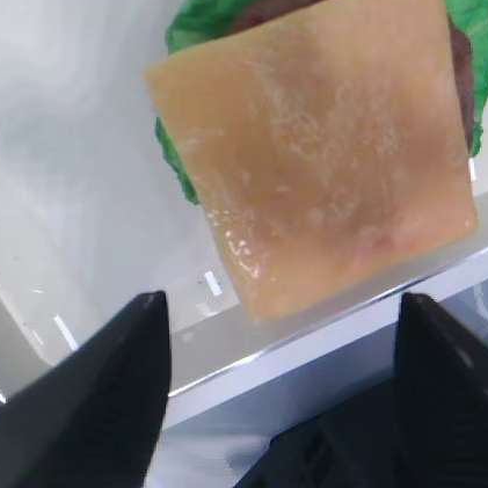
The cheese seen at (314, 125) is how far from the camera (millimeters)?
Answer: 160 mm
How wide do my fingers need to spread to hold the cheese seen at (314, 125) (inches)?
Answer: 3.2 in
